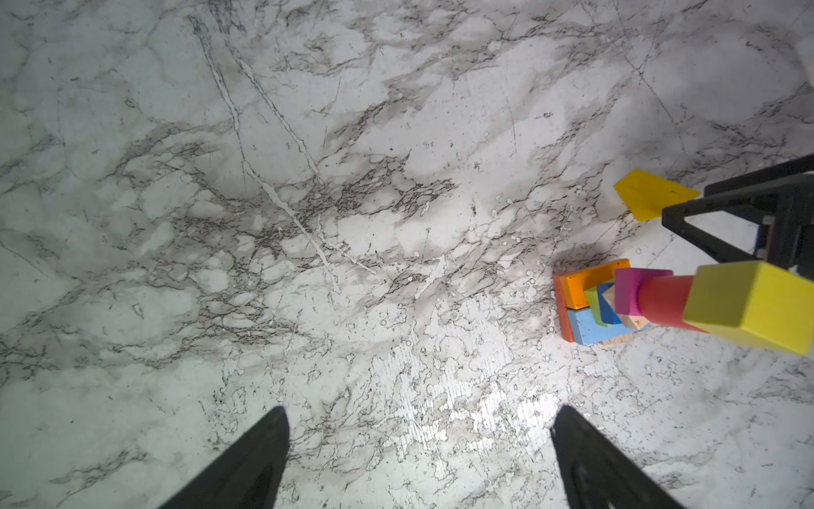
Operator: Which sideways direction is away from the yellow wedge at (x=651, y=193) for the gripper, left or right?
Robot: left
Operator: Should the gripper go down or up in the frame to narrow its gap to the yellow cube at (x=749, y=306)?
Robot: up
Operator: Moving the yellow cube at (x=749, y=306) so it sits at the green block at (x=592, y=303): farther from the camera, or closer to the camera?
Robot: farther
